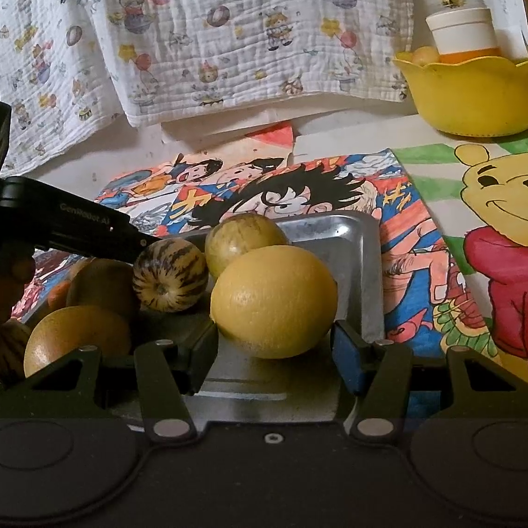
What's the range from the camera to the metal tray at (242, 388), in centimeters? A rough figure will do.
Close to 16 cm.
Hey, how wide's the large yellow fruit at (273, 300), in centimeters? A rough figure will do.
Approximately 5 cm.
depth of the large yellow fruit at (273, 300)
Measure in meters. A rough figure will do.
It's about 0.14 m away.
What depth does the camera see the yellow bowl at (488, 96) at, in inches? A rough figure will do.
11 in or so.
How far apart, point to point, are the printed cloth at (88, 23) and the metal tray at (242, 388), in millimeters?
It's about 608 mm.
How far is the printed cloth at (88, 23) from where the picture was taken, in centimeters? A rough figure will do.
About 44 cm from the camera.
